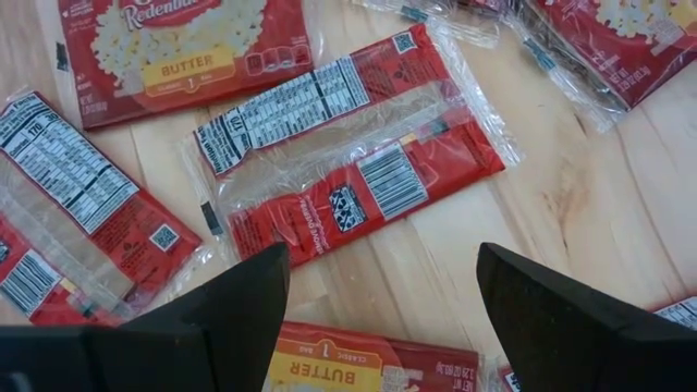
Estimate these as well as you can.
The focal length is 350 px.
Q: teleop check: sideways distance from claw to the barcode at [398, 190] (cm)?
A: That's 1.6 centimeters to the right.
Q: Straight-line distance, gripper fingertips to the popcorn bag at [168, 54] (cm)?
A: 22.3 centimeters.
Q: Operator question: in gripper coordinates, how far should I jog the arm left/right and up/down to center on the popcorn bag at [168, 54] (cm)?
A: Shift 13.7 centimeters to the left and 6.5 centimeters up.
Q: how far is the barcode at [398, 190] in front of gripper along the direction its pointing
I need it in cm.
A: Around 9.6 centimeters to go.
